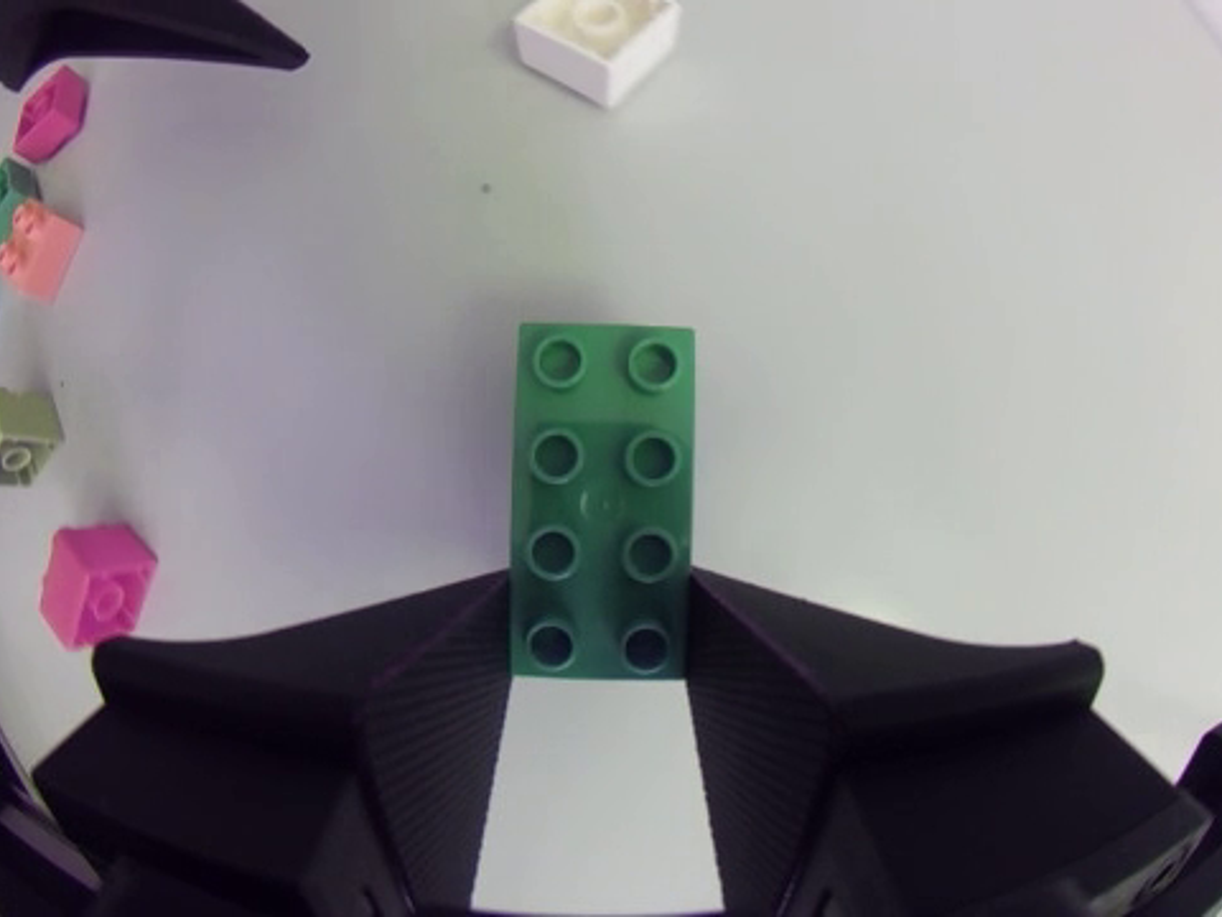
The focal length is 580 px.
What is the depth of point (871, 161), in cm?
14.2
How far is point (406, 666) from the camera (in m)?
0.050
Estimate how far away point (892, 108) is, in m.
0.144
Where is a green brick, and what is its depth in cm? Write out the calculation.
Position in the image: (604, 373)
Edge pixels: (597, 679), (607, 327)
Size in pixels = √((607 - 597)² + (679 - 327)²) = 352 px
Real size ≈ 6.1 cm
Distance from the camera = focal length × real size / size in pixels = 580 × 6.1 / 352 = 10.1 cm
